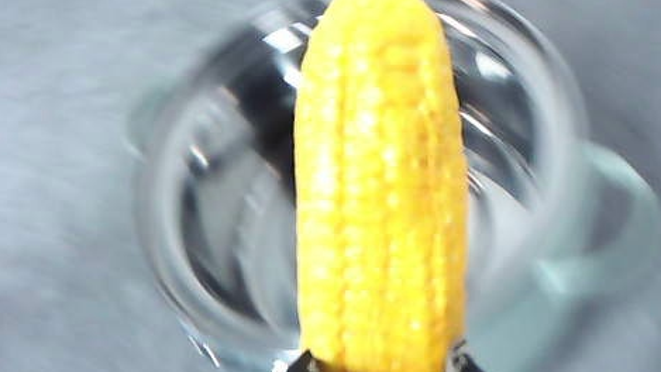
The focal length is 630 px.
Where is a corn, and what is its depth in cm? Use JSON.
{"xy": [381, 166], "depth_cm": 11.5}
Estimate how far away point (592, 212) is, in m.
0.295
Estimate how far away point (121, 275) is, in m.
0.490
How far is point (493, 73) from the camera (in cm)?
35.6
